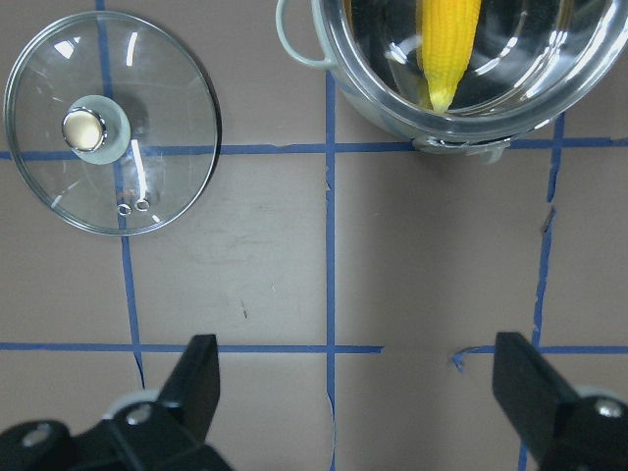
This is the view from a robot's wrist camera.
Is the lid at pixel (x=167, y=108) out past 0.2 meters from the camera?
yep

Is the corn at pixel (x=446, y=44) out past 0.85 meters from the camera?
nope

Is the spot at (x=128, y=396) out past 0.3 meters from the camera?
yep

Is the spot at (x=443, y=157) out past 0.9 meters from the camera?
nope

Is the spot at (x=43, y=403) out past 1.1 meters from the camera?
nope

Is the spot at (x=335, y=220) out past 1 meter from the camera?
nope

